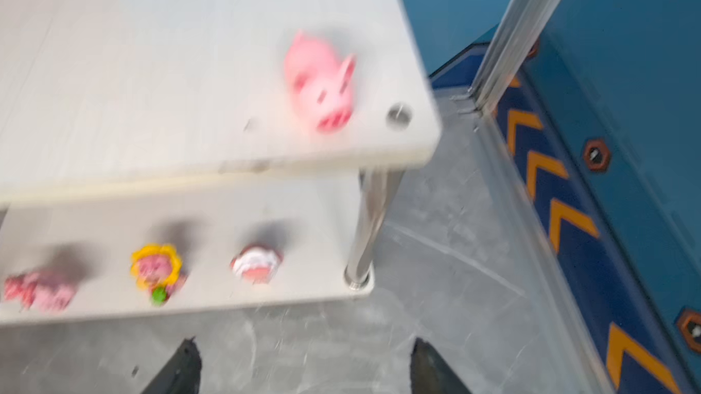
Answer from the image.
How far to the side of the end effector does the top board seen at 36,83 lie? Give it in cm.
It's 15.7 cm to the left.

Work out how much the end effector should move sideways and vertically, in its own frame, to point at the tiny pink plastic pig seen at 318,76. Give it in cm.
Move 0.8 cm to the right and 4.7 cm up.

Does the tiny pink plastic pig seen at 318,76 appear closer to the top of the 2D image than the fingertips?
Yes.

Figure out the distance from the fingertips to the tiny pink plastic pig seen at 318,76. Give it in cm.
11.3 cm from the fingertips.

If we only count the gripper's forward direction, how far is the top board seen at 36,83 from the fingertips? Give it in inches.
5.7 in.

